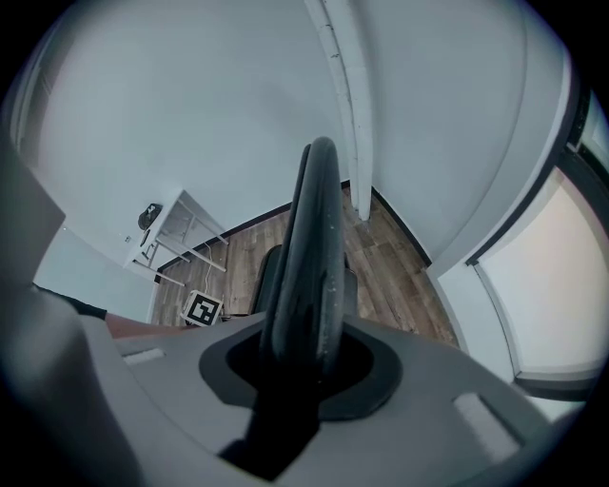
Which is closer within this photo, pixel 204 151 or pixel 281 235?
pixel 204 151

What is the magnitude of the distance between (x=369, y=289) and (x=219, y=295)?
54.98 inches

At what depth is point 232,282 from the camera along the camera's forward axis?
4.397ft

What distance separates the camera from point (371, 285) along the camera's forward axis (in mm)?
925

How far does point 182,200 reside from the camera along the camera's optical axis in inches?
45.61

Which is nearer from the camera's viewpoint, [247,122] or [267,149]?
[247,122]

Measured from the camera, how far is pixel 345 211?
1.329m

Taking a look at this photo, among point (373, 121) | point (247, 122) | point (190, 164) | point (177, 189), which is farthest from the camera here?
point (177, 189)

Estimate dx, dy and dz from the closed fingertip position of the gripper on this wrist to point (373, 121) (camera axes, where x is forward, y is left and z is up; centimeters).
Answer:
(65.7, -51.3, 88.6)

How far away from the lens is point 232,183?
1.226 m

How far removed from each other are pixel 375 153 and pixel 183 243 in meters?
1.752

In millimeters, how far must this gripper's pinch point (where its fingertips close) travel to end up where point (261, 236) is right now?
1488

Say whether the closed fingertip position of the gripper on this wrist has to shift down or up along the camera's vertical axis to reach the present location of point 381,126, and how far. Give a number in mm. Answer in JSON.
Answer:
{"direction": "up", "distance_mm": 808}

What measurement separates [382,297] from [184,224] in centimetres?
179.1

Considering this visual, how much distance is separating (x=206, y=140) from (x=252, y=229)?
103.5cm

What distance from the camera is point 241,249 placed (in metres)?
1.540

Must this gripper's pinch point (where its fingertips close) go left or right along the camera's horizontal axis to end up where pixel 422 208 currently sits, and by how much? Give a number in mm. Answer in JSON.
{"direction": "right", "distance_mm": 778}

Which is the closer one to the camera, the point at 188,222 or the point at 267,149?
the point at 267,149

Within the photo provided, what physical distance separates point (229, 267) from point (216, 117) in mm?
1393

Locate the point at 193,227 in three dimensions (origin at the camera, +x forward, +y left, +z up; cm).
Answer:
(149.9, 129.9, 15.4)

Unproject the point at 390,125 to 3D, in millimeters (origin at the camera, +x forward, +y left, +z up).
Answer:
(639, -540, 696)

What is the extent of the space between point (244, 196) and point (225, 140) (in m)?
0.563

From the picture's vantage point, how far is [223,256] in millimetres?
1591

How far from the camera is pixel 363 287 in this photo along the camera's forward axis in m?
0.939

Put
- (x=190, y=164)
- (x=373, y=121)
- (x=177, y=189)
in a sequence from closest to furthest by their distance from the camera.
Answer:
(x=373, y=121) < (x=190, y=164) < (x=177, y=189)

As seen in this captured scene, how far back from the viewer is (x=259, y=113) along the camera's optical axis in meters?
0.823

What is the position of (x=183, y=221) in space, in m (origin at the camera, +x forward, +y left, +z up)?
(1.162, 1.147, 0.189)
